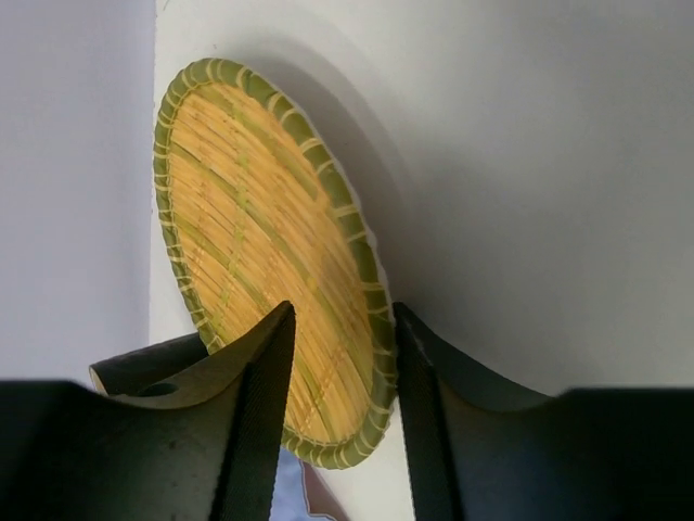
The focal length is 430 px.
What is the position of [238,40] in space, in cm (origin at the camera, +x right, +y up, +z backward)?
(-4.7, 9.4, -18.0)

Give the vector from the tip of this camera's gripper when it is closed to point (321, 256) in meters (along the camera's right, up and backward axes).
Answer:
(-0.007, 0.019, -0.002)

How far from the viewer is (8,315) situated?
14.45 inches

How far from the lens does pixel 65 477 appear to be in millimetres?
35

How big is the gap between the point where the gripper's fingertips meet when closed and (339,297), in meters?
0.005

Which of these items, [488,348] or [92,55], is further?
[92,55]

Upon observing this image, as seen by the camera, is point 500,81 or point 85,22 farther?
point 85,22

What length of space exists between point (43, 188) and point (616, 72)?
13.43 inches

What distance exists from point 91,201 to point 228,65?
0.801 feet

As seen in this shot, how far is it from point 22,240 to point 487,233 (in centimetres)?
34.9

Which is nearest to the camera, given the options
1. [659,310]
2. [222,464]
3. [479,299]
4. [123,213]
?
[222,464]

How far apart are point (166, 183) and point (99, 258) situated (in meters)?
0.208

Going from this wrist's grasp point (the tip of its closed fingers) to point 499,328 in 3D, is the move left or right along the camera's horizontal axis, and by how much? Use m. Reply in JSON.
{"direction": "right", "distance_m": 0.046}

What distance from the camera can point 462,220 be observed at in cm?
12.1

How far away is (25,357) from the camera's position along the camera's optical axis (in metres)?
0.425

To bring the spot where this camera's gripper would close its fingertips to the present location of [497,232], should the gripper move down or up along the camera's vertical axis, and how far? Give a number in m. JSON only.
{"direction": "up", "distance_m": 0.025}

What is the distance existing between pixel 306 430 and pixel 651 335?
14.6cm

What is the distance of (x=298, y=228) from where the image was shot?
0.511 feet

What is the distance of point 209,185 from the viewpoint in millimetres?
193

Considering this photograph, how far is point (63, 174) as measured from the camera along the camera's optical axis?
0.295m

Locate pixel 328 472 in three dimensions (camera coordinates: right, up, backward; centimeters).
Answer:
(-1.2, -11.9, -23.7)

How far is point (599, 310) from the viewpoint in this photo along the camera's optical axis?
100mm

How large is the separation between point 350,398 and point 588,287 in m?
0.096

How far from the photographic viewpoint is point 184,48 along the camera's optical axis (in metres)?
0.221

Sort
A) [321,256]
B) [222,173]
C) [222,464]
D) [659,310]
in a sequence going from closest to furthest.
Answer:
1. [222,464]
2. [659,310]
3. [321,256]
4. [222,173]

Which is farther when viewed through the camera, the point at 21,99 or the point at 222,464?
the point at 21,99

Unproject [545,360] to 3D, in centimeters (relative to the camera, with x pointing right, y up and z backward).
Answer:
(5.3, -2.7, -11.4)
